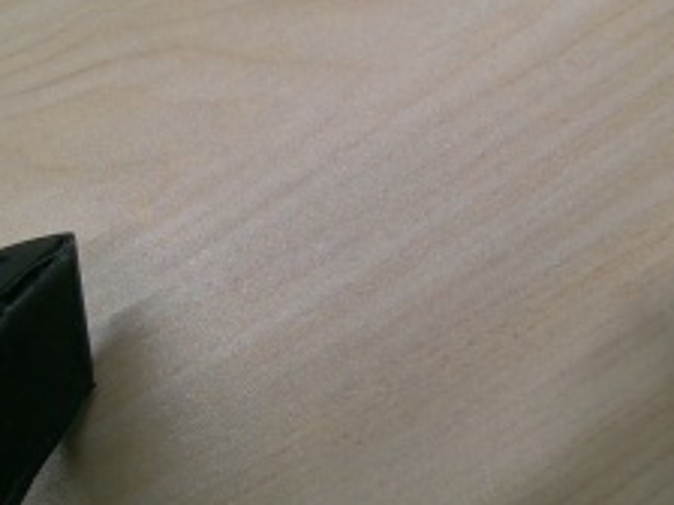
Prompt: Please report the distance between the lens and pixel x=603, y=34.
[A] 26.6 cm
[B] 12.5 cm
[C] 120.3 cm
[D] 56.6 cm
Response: B

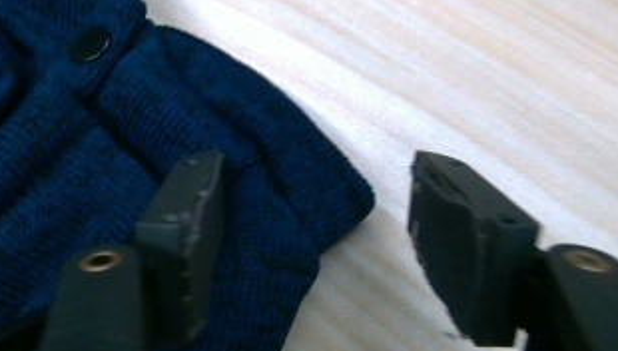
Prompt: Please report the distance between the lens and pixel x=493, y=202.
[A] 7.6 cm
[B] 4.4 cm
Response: A

